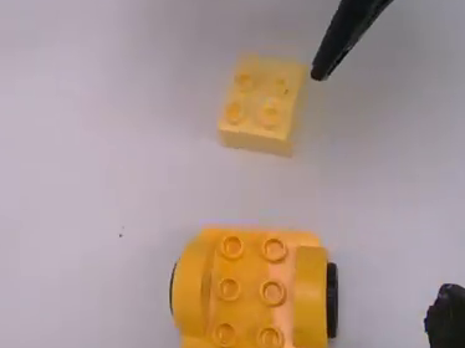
How wide do my fingers need to spread to hold the loose pale yellow four-stud brick? Tell me briefly.

roughly 3.2cm

